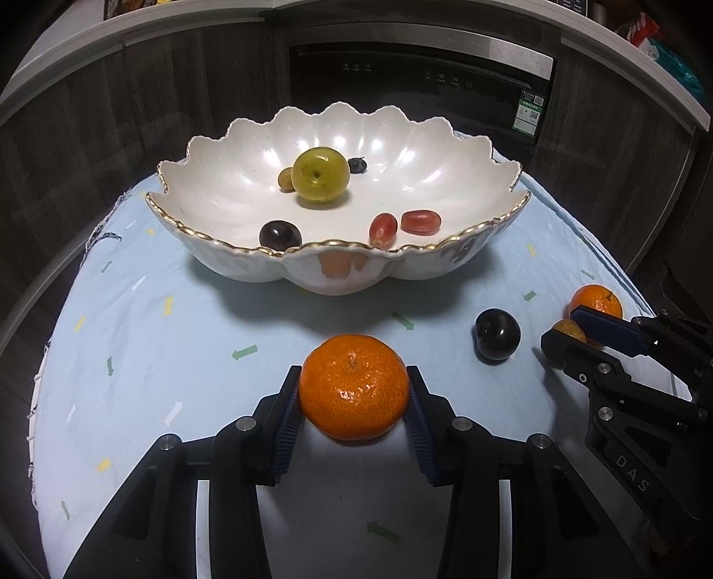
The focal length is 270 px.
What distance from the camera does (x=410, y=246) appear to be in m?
0.106

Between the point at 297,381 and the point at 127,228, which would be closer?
the point at 297,381

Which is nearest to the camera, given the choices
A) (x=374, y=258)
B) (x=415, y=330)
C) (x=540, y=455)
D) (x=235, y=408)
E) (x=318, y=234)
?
(x=540, y=455)

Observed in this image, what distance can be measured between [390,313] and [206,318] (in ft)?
0.367

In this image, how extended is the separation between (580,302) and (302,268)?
0.573ft

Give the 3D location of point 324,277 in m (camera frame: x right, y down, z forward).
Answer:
(-0.011, -0.011, 0.109)

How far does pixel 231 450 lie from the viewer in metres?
0.061

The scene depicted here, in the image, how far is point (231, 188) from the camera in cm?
22.0

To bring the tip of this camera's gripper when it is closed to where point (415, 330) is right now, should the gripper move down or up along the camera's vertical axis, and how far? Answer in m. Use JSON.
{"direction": "up", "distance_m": 0.020}

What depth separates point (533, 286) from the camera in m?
0.173

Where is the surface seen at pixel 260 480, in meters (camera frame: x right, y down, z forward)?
(-0.025, 0.048, 0.061)

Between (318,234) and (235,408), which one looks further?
(318,234)

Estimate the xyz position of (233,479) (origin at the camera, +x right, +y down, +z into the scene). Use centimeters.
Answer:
(-2.8, 4.2, 5.2)

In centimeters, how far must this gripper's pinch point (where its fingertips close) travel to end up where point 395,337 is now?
3.3

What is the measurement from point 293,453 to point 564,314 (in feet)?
0.650

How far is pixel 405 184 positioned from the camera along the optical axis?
24.7 cm

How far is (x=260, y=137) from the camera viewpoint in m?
0.245

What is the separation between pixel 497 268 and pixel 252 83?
68.1 centimetres

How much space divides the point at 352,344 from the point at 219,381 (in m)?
0.078

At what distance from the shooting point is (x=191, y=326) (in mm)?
147

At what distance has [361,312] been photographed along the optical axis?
0.158 meters

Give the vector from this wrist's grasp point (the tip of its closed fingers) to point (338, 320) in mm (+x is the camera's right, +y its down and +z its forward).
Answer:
(-8, -26, 23)

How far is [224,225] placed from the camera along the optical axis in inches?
7.27

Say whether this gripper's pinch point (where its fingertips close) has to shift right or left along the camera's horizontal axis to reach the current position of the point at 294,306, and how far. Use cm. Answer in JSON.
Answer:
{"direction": "left", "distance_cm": 3.3}

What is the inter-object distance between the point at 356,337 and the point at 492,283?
12.3 cm

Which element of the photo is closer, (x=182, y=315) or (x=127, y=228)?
(x=182, y=315)

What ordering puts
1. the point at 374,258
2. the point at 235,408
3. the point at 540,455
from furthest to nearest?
the point at 235,408 → the point at 374,258 → the point at 540,455
